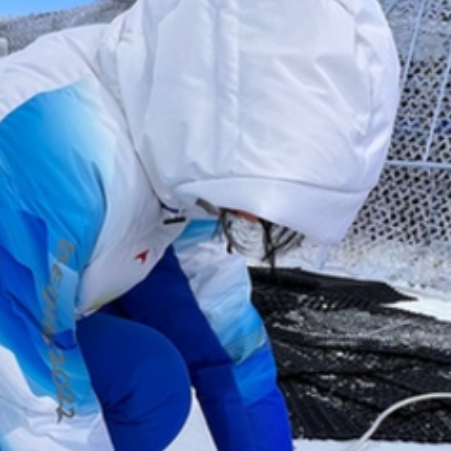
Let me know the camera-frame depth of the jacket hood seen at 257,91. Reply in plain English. Along the camera's viewing axis, the jacket hood seen at 257,91 is 1.134 meters out.
